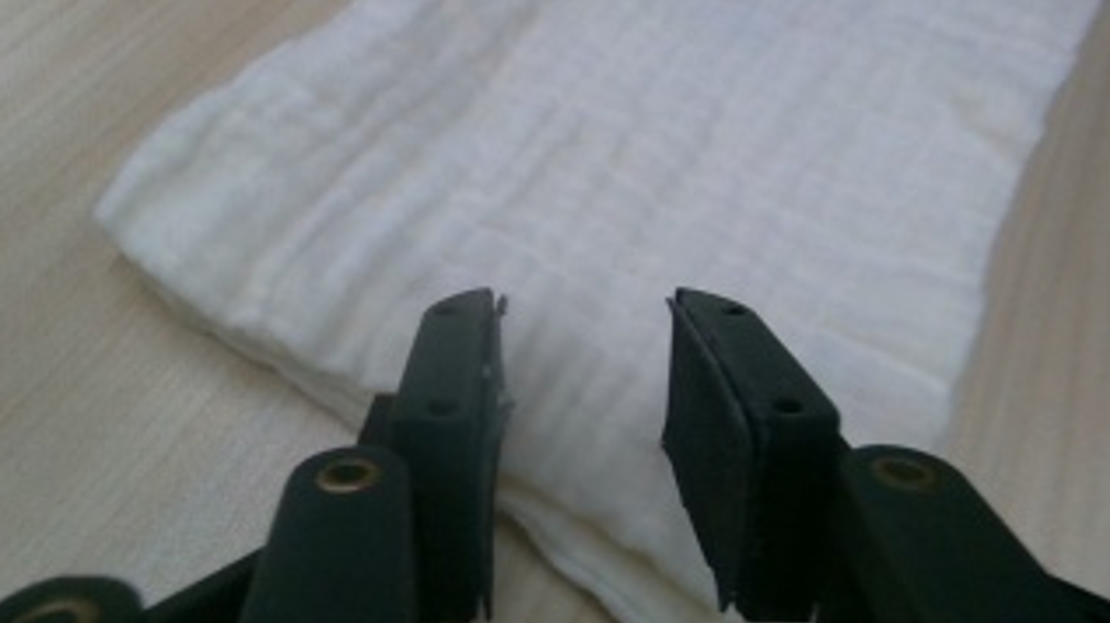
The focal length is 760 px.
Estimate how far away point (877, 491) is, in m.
0.067
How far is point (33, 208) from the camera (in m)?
0.130
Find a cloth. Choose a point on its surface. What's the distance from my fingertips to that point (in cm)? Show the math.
Where the fingertips would meet: pixel (576, 355), depth ≈ 11.4 cm
Cloth: pixel (667, 85), depth ≈ 16.5 cm
Ahead = object depth - fingertip depth = 16.5 - 11.4 = 5.1 cm
Right of the fingertips ≈ 2.4 cm
Down from the fingertips ≈ -5.5 cm
Straight-line distance = √(ahead² + right² + down²) = √(5.1² + 2.4² + (-5.5)²) = 7.9 cm
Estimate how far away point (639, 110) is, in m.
0.160
